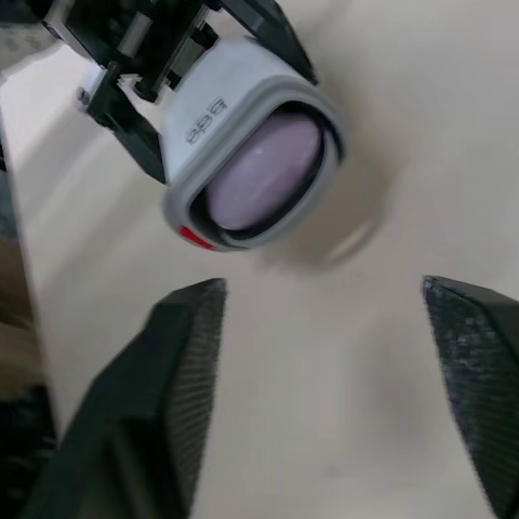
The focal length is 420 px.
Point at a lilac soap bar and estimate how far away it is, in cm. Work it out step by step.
Position in the image: (264, 174)
Opposite edges: (219, 225), (316, 119)
Apparent size = sqrt((316 - 219)^2 + (225 - 119)^2) = 144 px
Physical size: about 4.7 cm
Depth = focal length * physical size / apparent size = 420 * 4.7 / 144 = 13.7 cm
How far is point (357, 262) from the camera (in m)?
0.147
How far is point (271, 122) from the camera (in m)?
0.135
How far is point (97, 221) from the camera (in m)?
0.258
